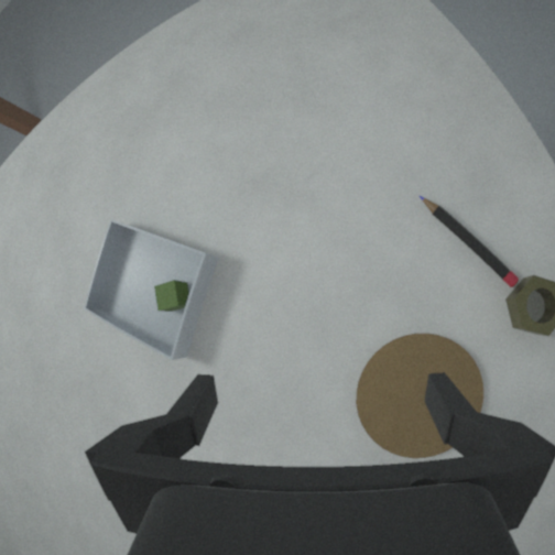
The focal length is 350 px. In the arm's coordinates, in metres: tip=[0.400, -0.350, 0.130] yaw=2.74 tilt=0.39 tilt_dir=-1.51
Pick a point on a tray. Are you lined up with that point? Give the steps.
Tray: at (135, 280)
Spot straight below the gripper: (358, 346)
Error right in the image ≈ -0.196 m
Error up in the image ≈ 0.053 m
Image right, in the arm's axes = (cos(yaw), sin(yaw)) = (cos(2.74), sin(2.74)) = (-0.920, 0.391)
Image up, in the arm's axes = (-sin(yaw), cos(yaw)) = (-0.391, -0.920)
Move = error right * image right + error up * image up = -0.196 * (-0.920, 0.391) + 0.053 * (-0.391, -0.920) = (0.160, -0.125) m
Goal = tip + move = (0.400, -0.350) + (0.160, -0.125) = (0.560, -0.475) m
Distance to move = sqrt(0.160^2 + (-0.125)^2) = 0.203 m
Lined up (within 0.02 m)? 0.203 >= 0.02, so no
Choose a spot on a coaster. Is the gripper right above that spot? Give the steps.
Coaster: at (404, 389)
Spot straight below the gripper: (358, 346)
Error right in the image ≈ 0.034 m
Error up in the image ≈ -0.031 m
Image right, in the arm's axes = (cos(yaw), sin(yaw)) = (cos(2.74), sin(2.74)) = (-0.920, 0.391)
Image up, in the arm's axes = (-sin(yaw), cos(yaw)) = (-0.391, -0.920)
Move = error right * image right + error up * image up = 0.034 * (-0.920, 0.391) + (-0.031) * (-0.391, -0.920) = (-0.019, 0.042) m
Goal = tip + move = (0.400, -0.350) + (-0.019, 0.042) = (0.381, -0.308) m
Distance to move = sqrt((-0.019)^2 + 0.042^2) = 0.046 m
Lined up (within 0.02 m)? 0.046 >= 0.02, so no
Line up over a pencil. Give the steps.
Pencil: at (471, 242)
Spot straight below the gripper: (358, 346)
Error right in the image ≈ 0.083 m
Error up in the image ≈ 0.073 m
Image right, in the arm's axes = (cos(yaw), sin(yaw)) = (cos(2.74), sin(2.74)) = (-0.920, 0.391)
Image up, in the arm's axes = (-sin(yaw), cos(yaw)) = (-0.391, -0.920)
Move = error right * image right + error up * image up = 0.083 * (-0.920, 0.391) + 0.073 * (-0.391, -0.920) = (-0.105, -0.035) m
Goal = tip + move = (0.400, -0.350) + (-0.105, -0.035) = (0.295, -0.385) m
Distance to move = sqrt((-0.105)^2 + (-0.035)^2) = 0.111 m
Lined up to begin with (within 0.02 m)? 0.111 >= 0.02, so no
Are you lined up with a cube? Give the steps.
Cube: at (172, 295)
Spot straight below the gripper: (358, 346)
Error right in the image ≈ -0.141 m
Error up in the image ≈ 0.037 m
Image right, in the arm's axes = (cos(yaw), sin(yaw)) = (cos(2.74), sin(2.74)) = (-0.920, 0.391)
Image up, in the arm's axes = (-sin(yaw), cos(yaw)) = (-0.391, -0.920)
Move = error right * image right + error up * image up = -0.141 * (-0.920, 0.391) + 0.037 * (-0.391, -0.920) = (0.115, -0.089) m
Goal = tip + move = (0.400, -0.350) + (0.115, -0.089) = (0.515, -0.439) m
Distance to move = sqrt(0.115^2 + (-0.089)^2) = 0.145 m
Lined up (within 0.02 m)? 0.145 >= 0.02, so no
